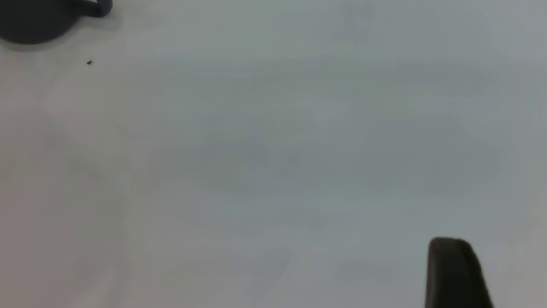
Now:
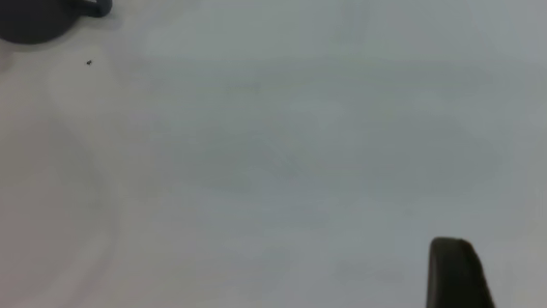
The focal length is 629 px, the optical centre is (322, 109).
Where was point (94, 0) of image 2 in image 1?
[95, 0]
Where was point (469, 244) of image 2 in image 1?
[468, 244]
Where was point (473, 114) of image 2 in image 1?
[473, 115]
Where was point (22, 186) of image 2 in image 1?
[22, 186]
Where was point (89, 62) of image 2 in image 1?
[90, 62]
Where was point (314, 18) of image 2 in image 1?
[314, 18]
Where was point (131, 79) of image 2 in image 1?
[131, 79]
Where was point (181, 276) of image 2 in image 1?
[181, 276]
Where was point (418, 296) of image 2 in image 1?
[417, 296]
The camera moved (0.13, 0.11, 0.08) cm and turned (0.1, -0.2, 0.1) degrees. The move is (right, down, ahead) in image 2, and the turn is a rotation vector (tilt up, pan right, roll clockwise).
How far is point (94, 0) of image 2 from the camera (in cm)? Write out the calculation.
Match in image 1: (95, 0)
Lens distortion: small
Without the rotation = (95, 0) rotated by (-0.1, 0.2, -0.1) degrees = (97, 2)
Parallax in x = 97 - 94 = 3 px, too small to triangulate
Depth ~ 58.2 cm
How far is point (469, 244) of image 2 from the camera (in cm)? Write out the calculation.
Match in image 1: (468, 244)
Lens distortion: small
Without the rotation = (468, 244) rotated by (-0.1, 0.2, -0.1) degrees = (471, 245)
Parallax in x = 471 - 469 = 2 px, too small to triangulate
Depth ~ 48.0 cm
